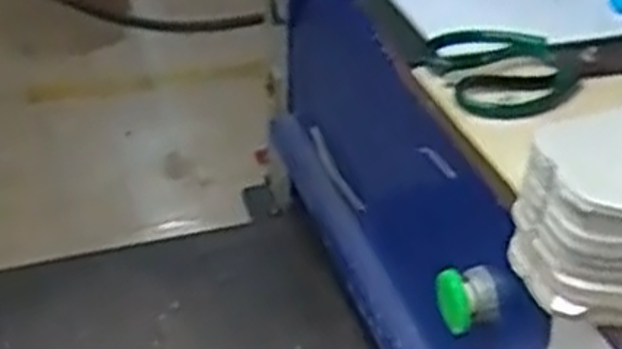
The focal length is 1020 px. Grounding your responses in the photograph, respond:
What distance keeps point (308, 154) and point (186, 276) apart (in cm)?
18.3

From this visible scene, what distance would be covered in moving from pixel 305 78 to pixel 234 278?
0.21 metres

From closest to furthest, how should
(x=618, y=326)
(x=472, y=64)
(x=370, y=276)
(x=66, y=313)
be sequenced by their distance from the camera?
(x=618, y=326) → (x=472, y=64) → (x=370, y=276) → (x=66, y=313)

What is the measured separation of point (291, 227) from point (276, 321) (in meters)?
0.18

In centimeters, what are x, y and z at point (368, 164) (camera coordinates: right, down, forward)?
(4.9, -0.9, 86.1)

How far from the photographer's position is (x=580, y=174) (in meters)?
0.46

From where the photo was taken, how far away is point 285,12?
3.366ft

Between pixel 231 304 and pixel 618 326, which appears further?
pixel 231 304

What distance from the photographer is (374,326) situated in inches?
31.95

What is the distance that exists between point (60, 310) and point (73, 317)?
1.8 centimetres

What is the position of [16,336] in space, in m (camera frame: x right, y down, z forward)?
(-0.280, 0.154, 0.984)

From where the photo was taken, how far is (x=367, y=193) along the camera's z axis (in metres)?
0.86

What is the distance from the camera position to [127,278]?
1.02 metres

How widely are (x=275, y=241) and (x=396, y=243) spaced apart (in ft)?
1.01

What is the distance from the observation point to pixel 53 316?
0.98 m

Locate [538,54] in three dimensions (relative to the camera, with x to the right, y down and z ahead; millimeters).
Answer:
(167, -88, 743)

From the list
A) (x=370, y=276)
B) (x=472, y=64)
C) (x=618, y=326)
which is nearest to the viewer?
(x=618, y=326)

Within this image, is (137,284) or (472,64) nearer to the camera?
(472,64)

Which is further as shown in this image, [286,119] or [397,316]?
[286,119]

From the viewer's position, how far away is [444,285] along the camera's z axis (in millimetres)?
614

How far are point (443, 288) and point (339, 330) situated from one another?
32.9cm

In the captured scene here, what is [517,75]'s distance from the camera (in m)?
0.72

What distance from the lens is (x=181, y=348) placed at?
94.0 cm
